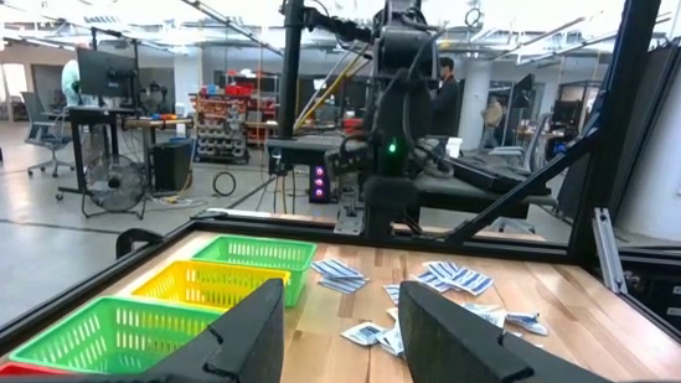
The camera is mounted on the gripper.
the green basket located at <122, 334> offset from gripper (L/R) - left: 190 mm
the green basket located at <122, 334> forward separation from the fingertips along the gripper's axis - 227 mm
